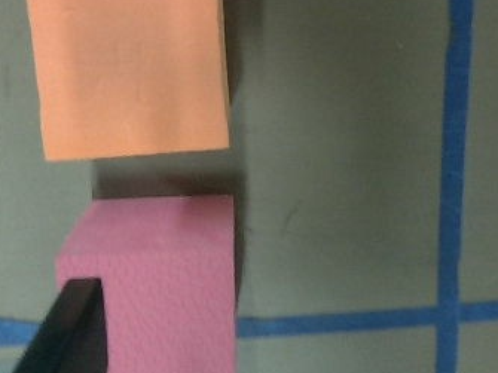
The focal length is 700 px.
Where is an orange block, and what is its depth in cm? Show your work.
Location: (127, 31)
Opposite edges: (36, 63), (223, 49)
Size in the image = √((223 − 36)² + (63 − 49)²) = 188 px
Real size ≈ 5.8 cm
Distance = focal length × real size ÷ size in the image = 700 × 5.8 ÷ 188 = 21.6 cm
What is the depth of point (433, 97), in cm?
28.2
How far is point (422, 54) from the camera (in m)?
0.28
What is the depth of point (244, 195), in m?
0.29
